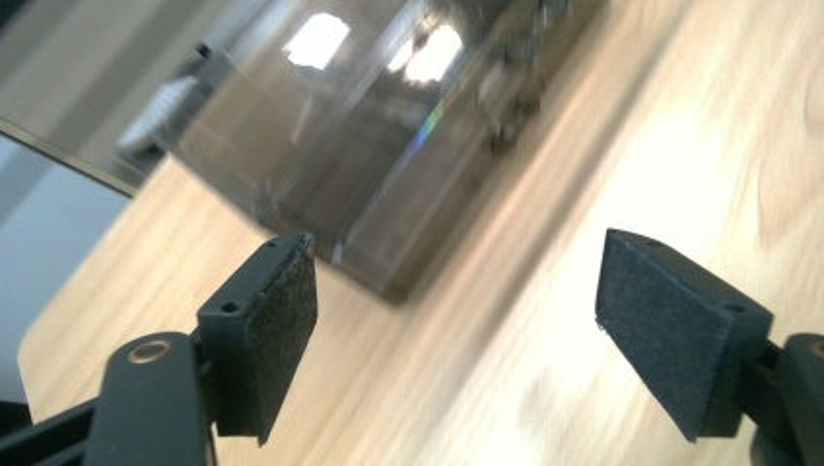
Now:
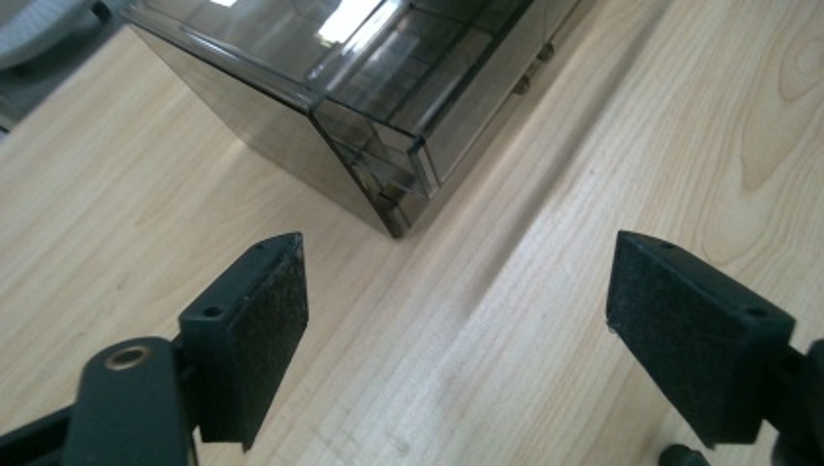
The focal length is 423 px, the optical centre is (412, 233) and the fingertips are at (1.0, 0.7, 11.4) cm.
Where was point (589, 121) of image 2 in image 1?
[587, 171]
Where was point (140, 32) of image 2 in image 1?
[178, 162]
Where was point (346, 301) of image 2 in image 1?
[352, 371]
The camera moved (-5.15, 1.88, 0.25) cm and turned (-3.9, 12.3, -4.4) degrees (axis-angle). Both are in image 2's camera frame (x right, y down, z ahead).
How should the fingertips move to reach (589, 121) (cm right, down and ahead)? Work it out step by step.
Same point in image 1: (587, 171)
Lens distortion: small
Corrected for the turn = (587, 171) rotated by (3.9, -12.3, 4.4) degrees = (494, 156)
Disparity in x = 494 − 589 = -95 px
Pixels from centre = 494 − 412 = 82 px
Depth = (focal length × move right − pixels from centre × move ahead) ÷ disparity = (423 × (-5.15) − 82 × 0.25) ÷ (-95) = (-2178.45 − 20.5) ÷ (-95) = -2198.95 ÷ (-95) = 23.1 cm
Right of the camera = (x − centre x) × depth ÷ focal length = (589 − 412) × 23.1 ÷ 423 = 9.7 cm
Down from the camera = (y − centre y) × depth ÷ focal length = (121 − 233) × 23.1 ÷ 423 = -6.1 cm
Offset = (right, down, depth) − fingertips = (9.7, -6.1, 23.1) − (1.0, 0.7, 11.4) = (8.7, -6.8, 11.7) cm
Is that point where the fingertips would close? no
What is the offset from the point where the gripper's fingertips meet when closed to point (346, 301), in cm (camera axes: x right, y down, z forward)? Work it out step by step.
Same point in image 1: (352, 371)
Lens distortion: small
Corrected for the turn = (352, 371) rotated by (3.9, -12.3, 4.4) degrees = (247, 338)
Disparity in x = 247 − 346 = -99 px
Pixels from centre = 247 − 412 = -165 px
Depth = (focal length × move right − pixels from centre × move ahead) ÷ disparity = (423 × (-5.15) − (-165) × 0.25) ÷ (-99) = (-2178.45 − (-41.25)) ÷ (-99) = -2137.2 ÷ (-99) = 21.6 cm
Right of the camera = (x − centre x) × depth ÷ focal length = (346 − 412) × 21.6 ÷ 423 = -3.4 cm
Down from the camera = (y − centre y) × depth ÷ focal length = (301 − 233) × 21.6 ÷ 423 = 3.5 cm
Offset = (right, down, depth) − fingertips = (-3.4, 3.5, 21.6) − (1.0, 0.7, 11.4) = (-4.4, 2.8, 10.2) cm
Is that point where the fingertips would close? no
